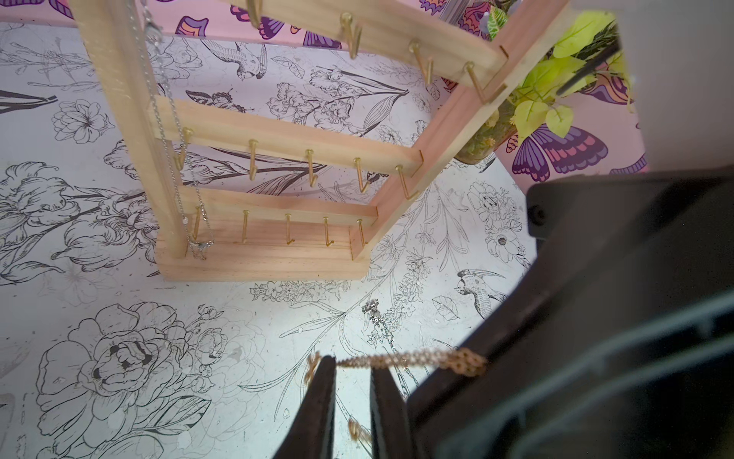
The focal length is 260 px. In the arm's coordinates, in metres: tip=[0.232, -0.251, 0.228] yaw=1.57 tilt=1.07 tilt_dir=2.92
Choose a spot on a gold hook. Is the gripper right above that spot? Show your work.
Gold hook: at (414, 46)
Spot straight below the gripper: (355, 370)
Gap right in the picture ≈ 0.017 m
Gap up in the picture ≈ 0.146 m
Picture right, in the arm's axes = (cos(yaw), sin(yaw)) = (cos(1.57), sin(1.57)) = (0.001, 1.000)
Picture up, in the arm's axes = (-sin(yaw), cos(yaw)) = (-1.000, 0.001)
Move = gap right · picture right + gap up · picture up = 0.017 · (0.001, 1.000) + 0.146 · (-1.000, 0.001) = (-0.146, 0.017) m
Target = tip + move = (0.232, -0.251) + (-0.146, 0.017) = (0.086, -0.234) m
Length of the move = √((-0.146)² + 0.017²) = 0.147 m
Lined up (within 0.02 m)? 0.147 ≥ 0.02, so no
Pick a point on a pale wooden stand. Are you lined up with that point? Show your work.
Pale wooden stand: at (263, 259)
Spot straight below the gripper: (355, 370)
Gap right in the picture ≈ -0.038 m
Gap up in the picture ≈ 0.122 m
Picture right, in the arm's axes = (cos(yaw), sin(yaw)) = (cos(1.57), sin(1.57)) = (0.001, 1.000)
Picture up, in the arm's axes = (-sin(yaw), cos(yaw)) = (-1.000, 0.001)
Move = gap right · picture right + gap up · picture up = -0.038 · (0.001, 1.000) + 0.122 · (-1.000, 0.001) = (-0.122, -0.038) m
Target = tip + move = (0.232, -0.251) + (-0.122, -0.038) = (0.110, -0.289) m
Length of the move = √((-0.122)² + (-0.038)²) = 0.128 m
Lined up (within 0.02 m)? 0.128 ≥ 0.02, so no
